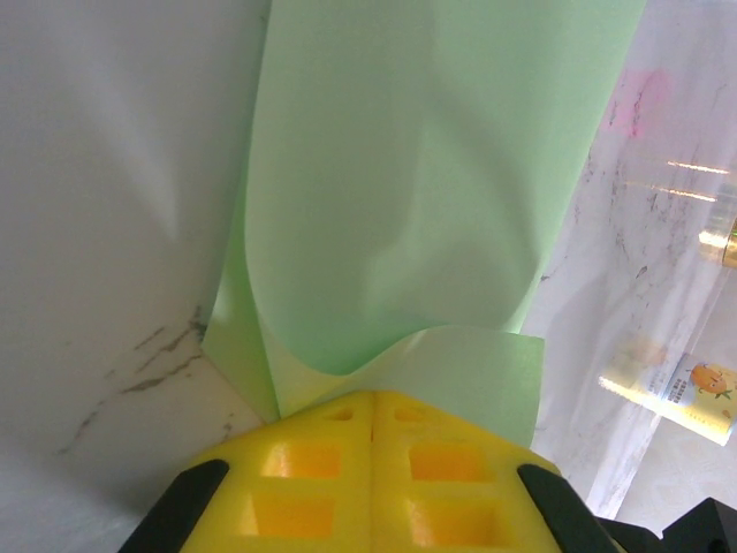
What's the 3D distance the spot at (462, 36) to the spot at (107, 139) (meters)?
0.057 meters
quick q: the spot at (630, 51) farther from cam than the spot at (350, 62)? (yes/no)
yes
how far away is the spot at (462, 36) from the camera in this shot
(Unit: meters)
0.074 meters
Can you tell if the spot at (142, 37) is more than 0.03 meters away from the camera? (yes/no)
yes
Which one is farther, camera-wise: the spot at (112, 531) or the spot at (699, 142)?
the spot at (699, 142)
